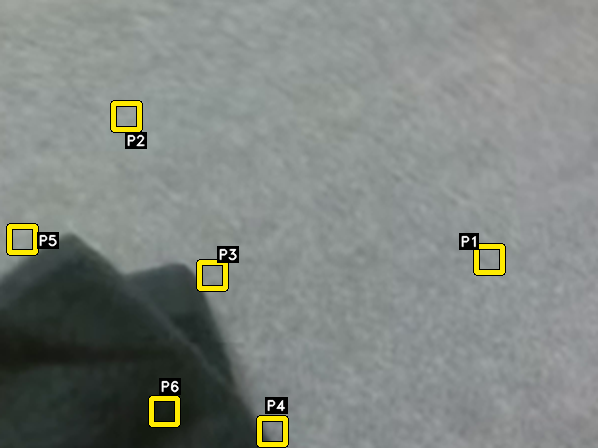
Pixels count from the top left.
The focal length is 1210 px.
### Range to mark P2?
Roughly 16.4 inches

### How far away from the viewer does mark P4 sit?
Roughly 14.8 inches

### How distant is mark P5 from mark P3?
Roughly 2.5 inches

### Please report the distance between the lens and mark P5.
Roughly 15.8 inches

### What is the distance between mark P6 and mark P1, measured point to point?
Roughly 5.0 inches

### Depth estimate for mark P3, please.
Roughly 15.6 inches

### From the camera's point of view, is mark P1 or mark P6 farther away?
Mark P1

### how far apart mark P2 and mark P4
Roughly 4.7 inches

